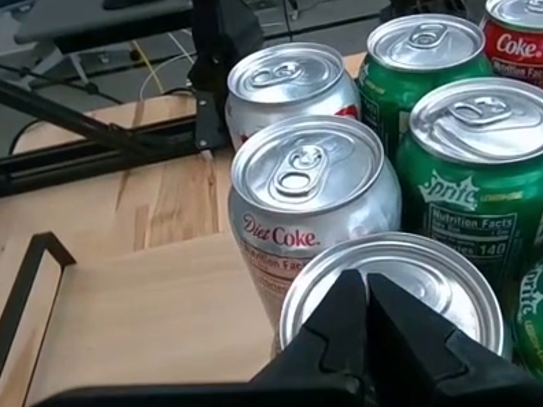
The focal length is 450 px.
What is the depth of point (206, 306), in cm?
26.7
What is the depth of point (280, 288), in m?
0.159
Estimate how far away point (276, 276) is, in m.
0.155
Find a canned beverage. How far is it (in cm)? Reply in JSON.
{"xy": [288, 81], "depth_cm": 19.9}
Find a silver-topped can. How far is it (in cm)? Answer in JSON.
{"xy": [316, 187], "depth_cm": 14.9}
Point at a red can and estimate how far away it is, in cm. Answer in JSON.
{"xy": [540, 19], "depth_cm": 20.7}
